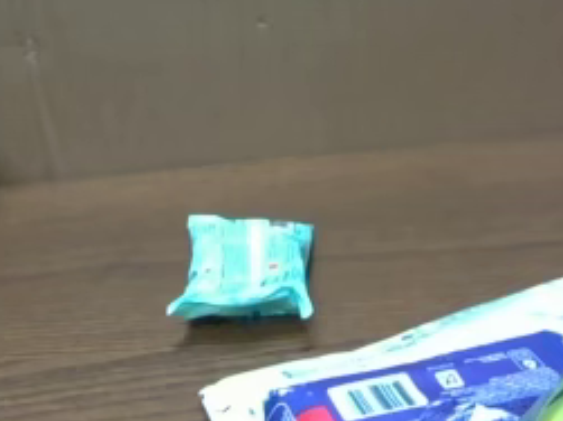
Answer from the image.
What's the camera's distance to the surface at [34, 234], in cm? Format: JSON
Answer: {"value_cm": 54.3}
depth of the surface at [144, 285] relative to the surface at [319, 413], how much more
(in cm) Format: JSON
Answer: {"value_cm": 19.2}
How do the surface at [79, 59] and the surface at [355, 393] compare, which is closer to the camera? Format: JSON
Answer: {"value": "surface at [355, 393]"}
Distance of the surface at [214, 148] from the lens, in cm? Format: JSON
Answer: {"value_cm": 63.3}
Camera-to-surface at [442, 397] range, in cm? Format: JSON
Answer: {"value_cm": 28.5}
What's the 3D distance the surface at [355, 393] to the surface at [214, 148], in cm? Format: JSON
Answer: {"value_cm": 37.6}
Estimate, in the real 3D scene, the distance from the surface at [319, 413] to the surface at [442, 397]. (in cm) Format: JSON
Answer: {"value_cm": 4.6}
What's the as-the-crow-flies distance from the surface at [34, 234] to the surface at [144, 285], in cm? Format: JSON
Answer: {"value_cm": 12.9}
